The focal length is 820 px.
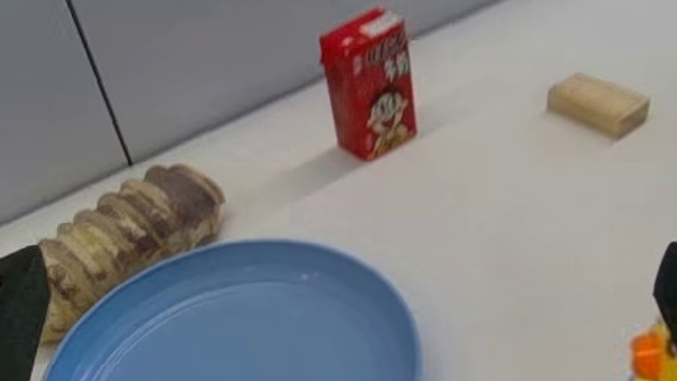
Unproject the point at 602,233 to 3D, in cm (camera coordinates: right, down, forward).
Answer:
(15.2, 2.6, 48.0)

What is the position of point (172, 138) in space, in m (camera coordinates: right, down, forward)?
(-0.129, -0.039, 0.638)

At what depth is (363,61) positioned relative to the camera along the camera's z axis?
537 mm

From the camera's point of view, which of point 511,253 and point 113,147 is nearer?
point 511,253

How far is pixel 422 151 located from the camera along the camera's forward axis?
22.62 inches

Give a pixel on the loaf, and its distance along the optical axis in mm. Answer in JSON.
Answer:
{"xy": [136, 237], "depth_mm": 488}

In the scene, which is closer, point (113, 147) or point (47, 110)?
point (47, 110)

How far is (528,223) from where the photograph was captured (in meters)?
0.497

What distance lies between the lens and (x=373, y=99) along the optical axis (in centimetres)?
55.6

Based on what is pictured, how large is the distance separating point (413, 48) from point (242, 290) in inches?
11.95

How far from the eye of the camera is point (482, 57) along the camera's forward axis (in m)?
0.663

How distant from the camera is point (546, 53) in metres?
0.655

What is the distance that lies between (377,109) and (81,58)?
0.678ft

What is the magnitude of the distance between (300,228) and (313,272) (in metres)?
0.066

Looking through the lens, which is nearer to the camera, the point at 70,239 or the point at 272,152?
the point at 70,239

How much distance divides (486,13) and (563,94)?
16.7 centimetres

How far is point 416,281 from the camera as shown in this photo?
0.471 metres

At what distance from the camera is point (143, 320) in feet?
1.512
